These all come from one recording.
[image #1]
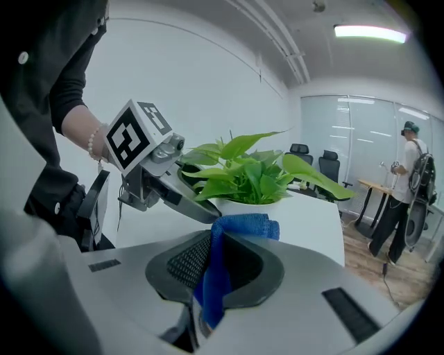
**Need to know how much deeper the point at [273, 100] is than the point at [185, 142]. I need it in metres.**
about 0.69 m

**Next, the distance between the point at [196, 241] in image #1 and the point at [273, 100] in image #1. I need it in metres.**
about 2.14 m

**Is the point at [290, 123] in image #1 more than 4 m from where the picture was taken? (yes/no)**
no

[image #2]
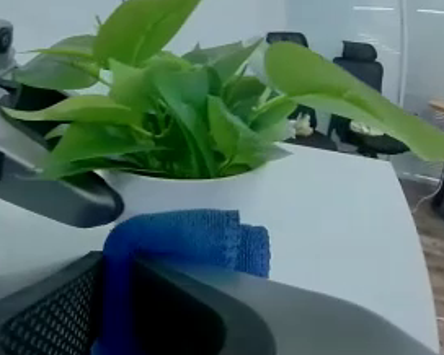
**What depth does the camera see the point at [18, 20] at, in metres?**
about 0.46 m

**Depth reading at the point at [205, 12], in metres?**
about 1.37 m

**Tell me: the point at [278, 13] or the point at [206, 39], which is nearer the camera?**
the point at [206, 39]

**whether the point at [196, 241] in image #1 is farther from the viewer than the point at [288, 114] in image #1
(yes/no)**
no

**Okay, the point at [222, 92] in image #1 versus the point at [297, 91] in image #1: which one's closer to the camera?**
the point at [222, 92] in image #1

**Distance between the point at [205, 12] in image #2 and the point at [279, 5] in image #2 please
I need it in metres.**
about 1.20 m

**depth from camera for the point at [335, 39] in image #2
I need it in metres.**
about 2.16 m

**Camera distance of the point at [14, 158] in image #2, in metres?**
about 0.08 m

